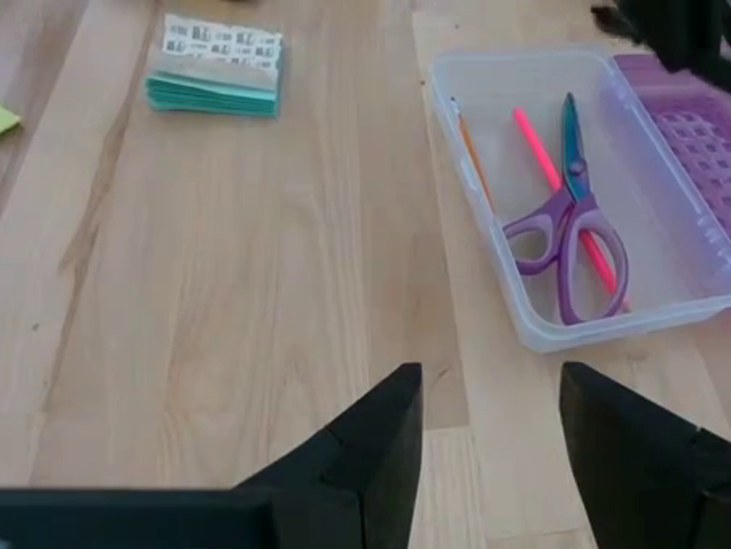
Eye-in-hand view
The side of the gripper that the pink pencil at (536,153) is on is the right.
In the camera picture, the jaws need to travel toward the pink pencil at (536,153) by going up.
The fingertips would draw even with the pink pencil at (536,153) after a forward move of 26.3 centimeters.
